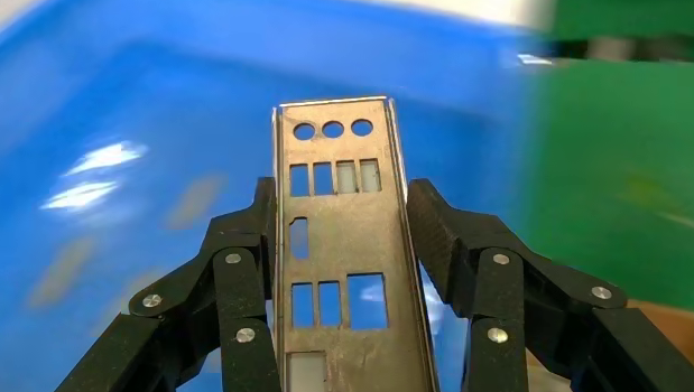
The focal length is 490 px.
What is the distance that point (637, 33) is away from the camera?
125.0 cm

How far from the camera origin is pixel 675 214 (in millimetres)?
640

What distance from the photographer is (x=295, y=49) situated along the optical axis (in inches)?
15.06

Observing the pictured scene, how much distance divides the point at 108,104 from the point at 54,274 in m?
0.148

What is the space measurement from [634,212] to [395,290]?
61.0cm

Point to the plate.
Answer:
(340, 289)

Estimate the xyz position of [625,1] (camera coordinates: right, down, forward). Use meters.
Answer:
(0.668, -0.471, 1.209)

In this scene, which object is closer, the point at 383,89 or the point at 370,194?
the point at 370,194

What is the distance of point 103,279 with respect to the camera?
27.7 centimetres

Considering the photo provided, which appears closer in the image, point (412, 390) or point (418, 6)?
point (412, 390)

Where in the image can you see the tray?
(3, 187)

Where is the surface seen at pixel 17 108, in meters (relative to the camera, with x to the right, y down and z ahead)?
(-0.239, -0.064, 0.333)

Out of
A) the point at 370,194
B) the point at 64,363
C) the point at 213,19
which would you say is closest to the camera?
the point at 370,194

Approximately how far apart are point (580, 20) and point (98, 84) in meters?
1.232

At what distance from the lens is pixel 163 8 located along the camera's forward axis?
1.289 ft

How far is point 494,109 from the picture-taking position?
347 mm

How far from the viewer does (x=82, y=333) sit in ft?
0.845

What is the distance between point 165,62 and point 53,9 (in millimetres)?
90

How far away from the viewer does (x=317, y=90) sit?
389 mm
